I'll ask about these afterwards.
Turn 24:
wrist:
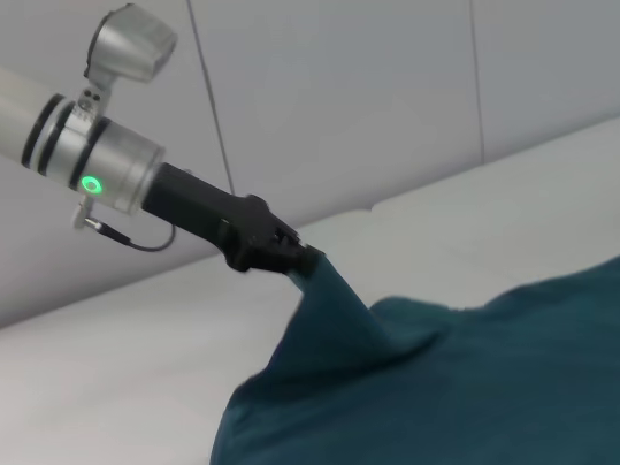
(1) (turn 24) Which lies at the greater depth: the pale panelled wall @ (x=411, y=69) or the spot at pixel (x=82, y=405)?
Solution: pale panelled wall @ (x=411, y=69)
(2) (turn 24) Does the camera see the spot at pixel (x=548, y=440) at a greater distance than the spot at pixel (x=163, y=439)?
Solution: Nope.
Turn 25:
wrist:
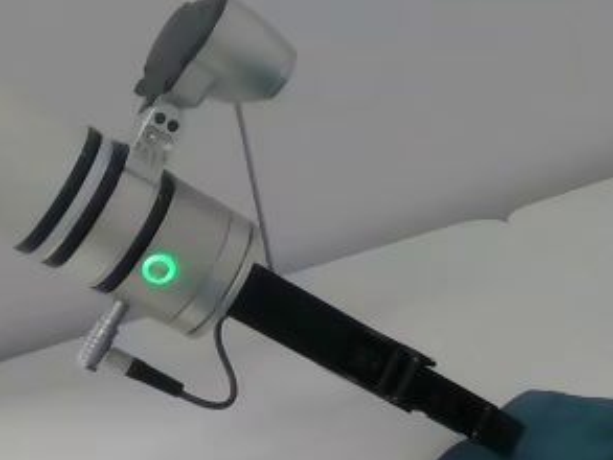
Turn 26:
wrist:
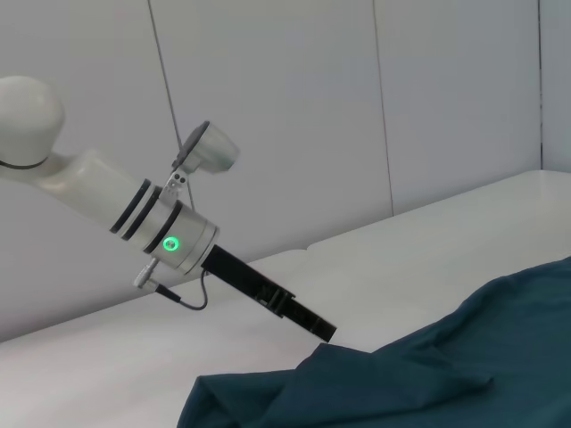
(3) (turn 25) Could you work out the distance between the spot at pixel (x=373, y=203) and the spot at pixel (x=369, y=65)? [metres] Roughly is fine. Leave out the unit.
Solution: 0.10
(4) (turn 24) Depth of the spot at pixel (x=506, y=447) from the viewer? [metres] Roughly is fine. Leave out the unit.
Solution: 0.46
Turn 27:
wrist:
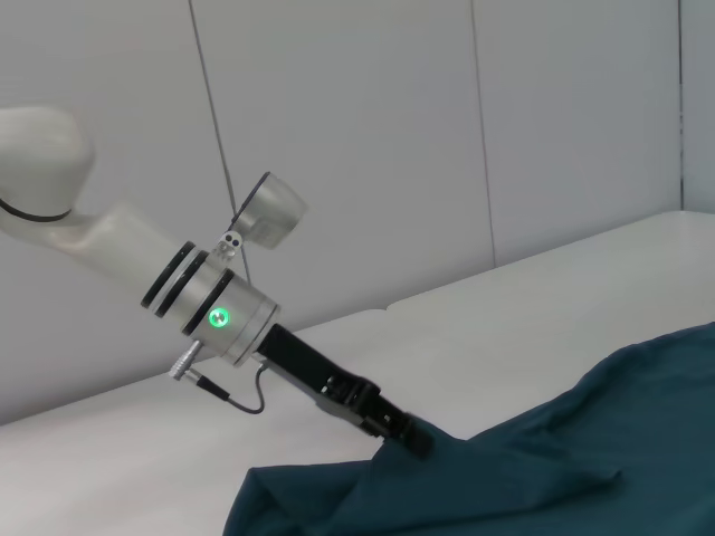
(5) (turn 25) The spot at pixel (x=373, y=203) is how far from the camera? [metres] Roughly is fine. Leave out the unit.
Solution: 0.91
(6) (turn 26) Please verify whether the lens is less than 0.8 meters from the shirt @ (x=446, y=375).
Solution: Yep.
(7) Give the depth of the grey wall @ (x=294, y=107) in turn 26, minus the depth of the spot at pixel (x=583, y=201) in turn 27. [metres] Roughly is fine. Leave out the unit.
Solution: -0.23
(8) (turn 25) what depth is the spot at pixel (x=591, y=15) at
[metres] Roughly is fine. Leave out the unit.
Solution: 0.93
